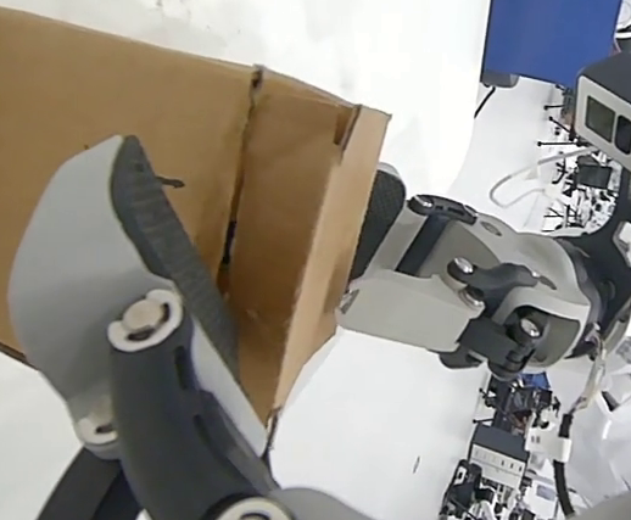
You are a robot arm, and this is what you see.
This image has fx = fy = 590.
- am i right that the carton near <94, 117> is further from camera than the surface at <37, 311>
= yes
- Checking: how far is the surface at <72, 302> from the surface at <57, 414> (cm)?
= 15.7
- Estimate how far from the lens the surface at <57, 414> is. Use cm.
= 23.2
- What distance separates the surface at <32, 238> from the camera (cm)?
= 9.6
- What is the distance between the camera and the surface at <72, 302> (cm)?
= 9.2
